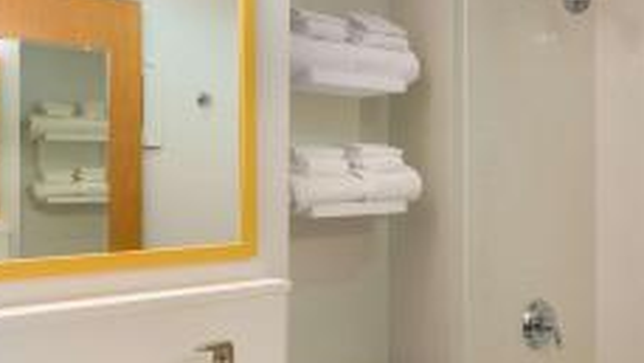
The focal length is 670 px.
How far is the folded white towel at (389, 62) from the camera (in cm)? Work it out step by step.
Endpoints: (349, 61), (421, 68)
Physical size ≈ 20.6 cm
Apparent size = √((421 − 349)² + (68 − 61)²) = 72 px
Depth = focal length × physical size ÷ apparent size = 670 × 20.6 ÷ 72 = 191.7 cm
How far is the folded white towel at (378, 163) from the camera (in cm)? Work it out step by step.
Endpoints: (349, 164), (408, 164)
Physical size ≈ 16.7 cm
Apparent size = 408 − 349 = 59 px
Depth = focal length × physical size ÷ apparent size = 670 × 16.7 ÷ 59 = 189.6 cm
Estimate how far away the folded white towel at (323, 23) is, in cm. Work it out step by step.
Endpoints: (290, 20), (350, 31)
Physical size ≈ 16.1 cm
Apparent size = √((350 − 290)² + (31 − 20)²) = 61 px
Depth = focal length × physical size ÷ apparent size = 670 × 16.1 ÷ 61 = 176.8 cm
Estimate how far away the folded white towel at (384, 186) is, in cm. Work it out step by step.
Endpoints: (363, 187), (422, 181)
Physical size ≈ 17.2 cm
Apparent size = √((422 − 363)² + (187 − 181)²) = 59 px
Depth = focal length × physical size ÷ apparent size = 670 × 17.2 ÷ 59 = 195.3 cm
